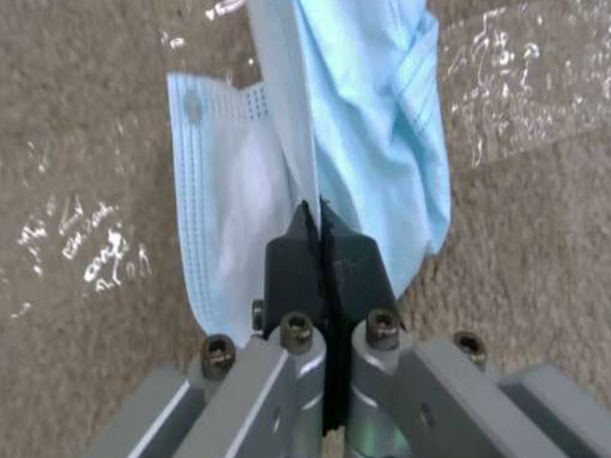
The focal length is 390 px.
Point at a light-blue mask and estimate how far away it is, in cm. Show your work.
Location: (354, 135)
Endpoints: (174, 147), (442, 128)
Apparent size = √((442 − 174)² + (147 − 128)²) = 269 px
Real size ≈ 9.7 cm
Distance from the camera = focal length × real size / apparent size = 390 × 9.7 / 269 = 14.1 cm
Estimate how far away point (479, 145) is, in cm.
16.0
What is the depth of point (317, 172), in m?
0.143
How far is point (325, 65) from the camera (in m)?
0.140
